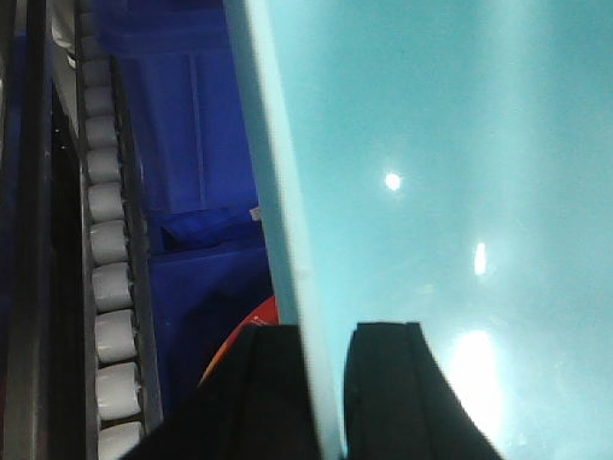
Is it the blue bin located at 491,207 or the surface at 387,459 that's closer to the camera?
The surface at 387,459
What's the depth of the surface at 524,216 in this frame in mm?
~215mm
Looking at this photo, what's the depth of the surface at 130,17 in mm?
~328mm
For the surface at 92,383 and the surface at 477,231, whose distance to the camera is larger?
The surface at 92,383
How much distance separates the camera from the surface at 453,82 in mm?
~217mm
